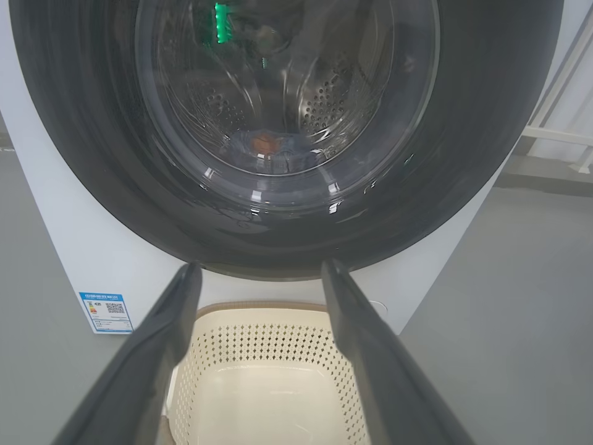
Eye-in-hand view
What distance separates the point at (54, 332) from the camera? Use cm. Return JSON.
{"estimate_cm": 47.9}
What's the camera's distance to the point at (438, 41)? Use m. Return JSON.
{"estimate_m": 0.269}
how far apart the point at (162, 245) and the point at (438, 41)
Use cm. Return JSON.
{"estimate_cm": 34.4}
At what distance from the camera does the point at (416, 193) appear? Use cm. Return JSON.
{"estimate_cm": 34.6}
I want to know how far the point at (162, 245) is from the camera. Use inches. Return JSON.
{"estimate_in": 13.3}
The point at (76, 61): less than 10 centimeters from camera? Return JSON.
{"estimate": false}
